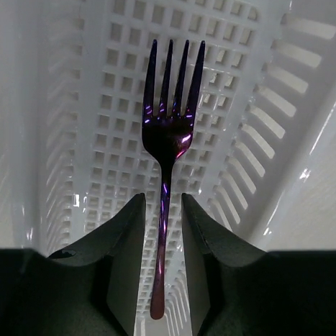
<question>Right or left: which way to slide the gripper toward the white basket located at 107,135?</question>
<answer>left</answer>
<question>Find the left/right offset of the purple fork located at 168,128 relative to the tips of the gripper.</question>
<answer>0.3 centimetres to the right</answer>
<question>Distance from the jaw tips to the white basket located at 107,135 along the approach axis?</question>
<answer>about 1.5 centimetres</answer>
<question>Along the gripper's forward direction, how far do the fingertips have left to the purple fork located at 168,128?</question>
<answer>about 1.3 centimetres</answer>
